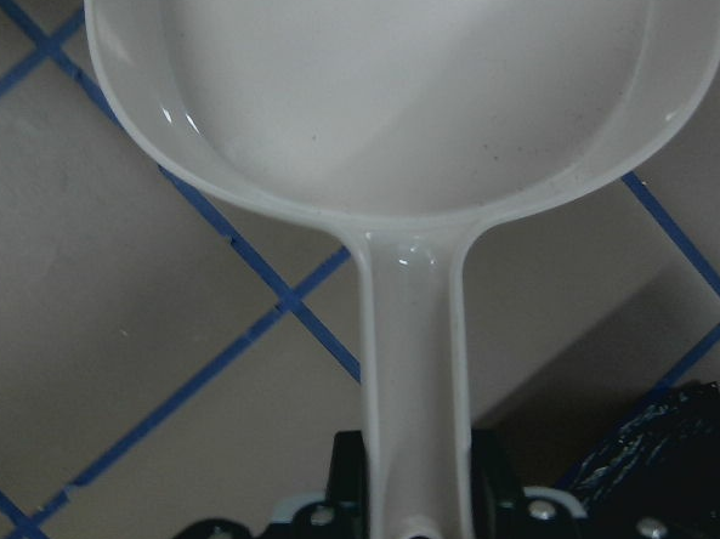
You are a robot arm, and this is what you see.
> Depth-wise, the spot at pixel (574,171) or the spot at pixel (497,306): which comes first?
spot at pixel (574,171)
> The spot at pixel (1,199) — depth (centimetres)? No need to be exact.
37
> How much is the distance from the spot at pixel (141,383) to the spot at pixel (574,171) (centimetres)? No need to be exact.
31
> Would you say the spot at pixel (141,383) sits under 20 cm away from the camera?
No.
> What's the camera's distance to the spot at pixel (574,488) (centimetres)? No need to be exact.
41
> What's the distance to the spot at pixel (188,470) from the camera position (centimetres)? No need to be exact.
39
